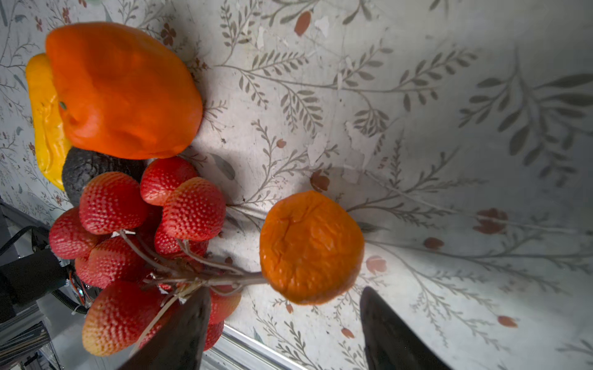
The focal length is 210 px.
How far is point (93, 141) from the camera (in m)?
0.102
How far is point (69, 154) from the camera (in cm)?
16.1
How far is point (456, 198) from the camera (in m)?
0.098
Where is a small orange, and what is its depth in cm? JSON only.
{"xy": [311, 239], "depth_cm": 9.5}
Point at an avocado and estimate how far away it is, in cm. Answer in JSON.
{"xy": [87, 163], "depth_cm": 15.5}
